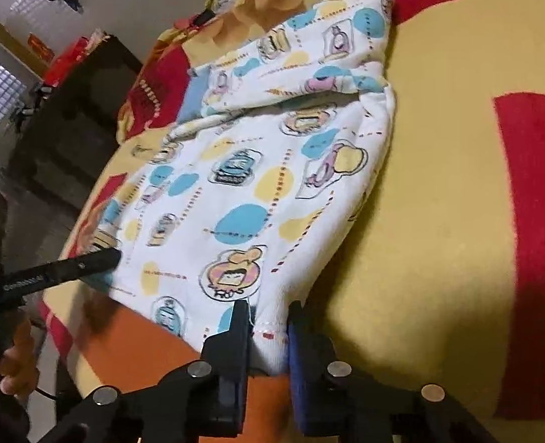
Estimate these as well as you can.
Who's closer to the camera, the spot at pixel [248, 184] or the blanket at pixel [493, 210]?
blanket
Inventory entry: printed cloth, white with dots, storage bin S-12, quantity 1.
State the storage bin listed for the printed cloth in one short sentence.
The printed cloth is listed in storage bin S-12.
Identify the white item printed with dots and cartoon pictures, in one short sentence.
It is a piece of printed cloth that looks like a small blanket or a baby's garment.
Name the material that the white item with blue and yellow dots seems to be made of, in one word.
Fabric
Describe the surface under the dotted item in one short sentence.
It lies on a cloth-like covering in yellow, red and orange.
